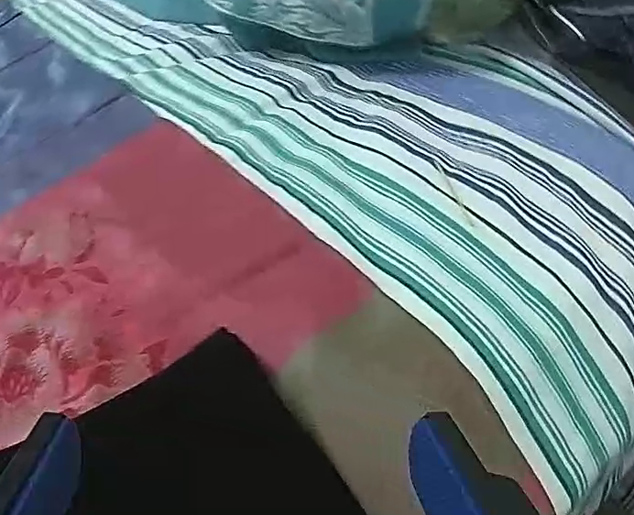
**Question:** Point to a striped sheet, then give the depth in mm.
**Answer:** x=463, y=213, 295 mm

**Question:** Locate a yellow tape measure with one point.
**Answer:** I can't see the yellow tape measure here.

